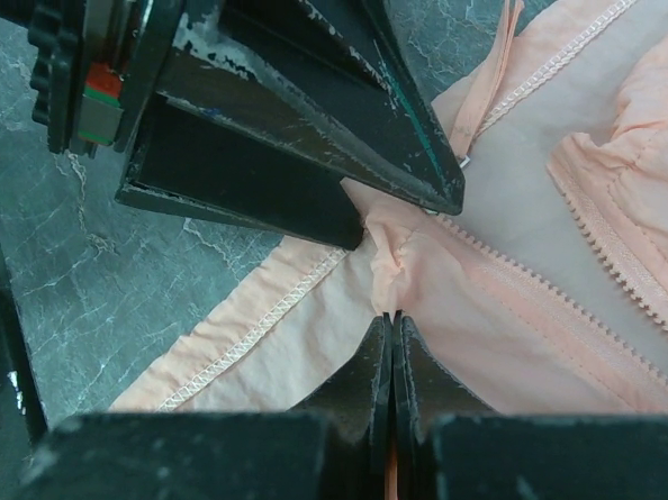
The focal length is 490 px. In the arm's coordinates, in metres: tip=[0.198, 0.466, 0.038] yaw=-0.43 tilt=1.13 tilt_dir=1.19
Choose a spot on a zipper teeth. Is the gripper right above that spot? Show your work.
Zipper teeth: pixel (642, 300)
Where the gripper would land: (401, 334)
Gap right in the image ≈ 0.081 m
Gap up in the image ≈ 0.010 m
Image right, in the arm's axes = (cos(yaw), sin(yaw)) = (cos(-0.43), sin(-0.43)) = (0.909, -0.417)
Image up, in the arm's axes = (-sin(yaw), cos(yaw)) = (0.417, 0.909)
Move = gap right × image right + gap up × image up = 0.081 × (0.909, -0.417) + 0.010 × (0.417, 0.909) = (0.078, -0.025) m
Target = tip + move = (0.198, 0.466) + (0.078, -0.025) = (0.276, 0.441) m
Length of the move = √(0.078² + (-0.025)²) = 0.082 m
Lined up (within 0.02 m)? 0.082 ≥ 0.02, so no
